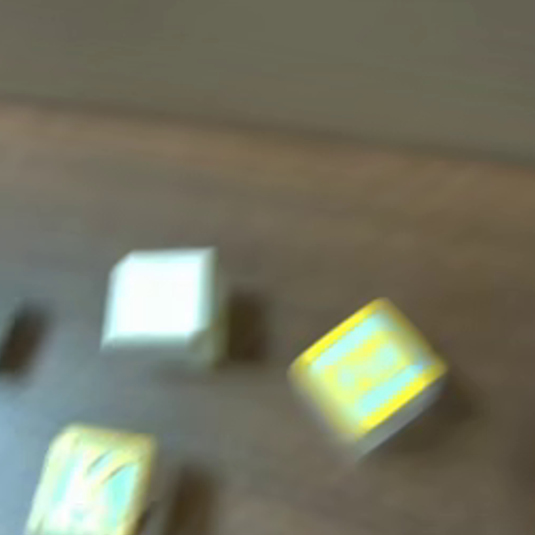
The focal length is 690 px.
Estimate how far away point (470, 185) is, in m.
0.255
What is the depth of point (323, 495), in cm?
21.6
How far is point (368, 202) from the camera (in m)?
0.260
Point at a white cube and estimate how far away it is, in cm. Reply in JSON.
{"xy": [168, 300], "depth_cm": 22.3}
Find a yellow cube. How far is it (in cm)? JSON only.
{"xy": [94, 491], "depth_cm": 20.0}
